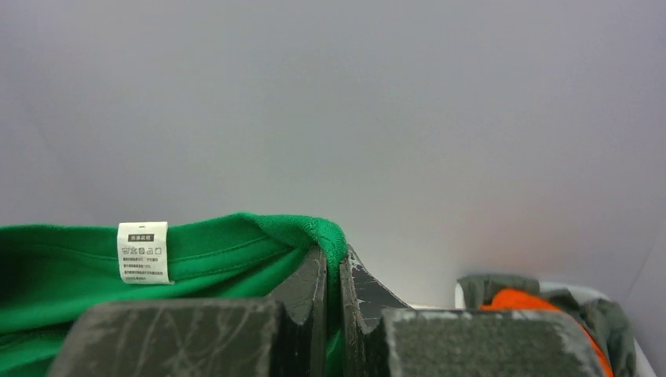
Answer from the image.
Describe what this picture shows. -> A green piece of fabric with a white label is at the gripper's dark jaws, with a bundle of dark and orange material at the right, against a plain grey background.
What's the z-distance of the cloth at <78, 275> from the camera? -> 0.168m or so.
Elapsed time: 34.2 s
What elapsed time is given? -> 34.2 s
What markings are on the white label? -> Small printed symbols and lines of text
is the point at <521, 301> further away than 1m from cam
(Y/N) -> N
Is it the case that point <404, 265> lies farther from the camera than point <63, 309>? (Y/N) -> Y
Checking: how far is point <623, 63> from my camera right now? -> It's 0.428m away.
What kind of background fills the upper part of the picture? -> A plain, pale grey surface with no objects on it fills the upper part.
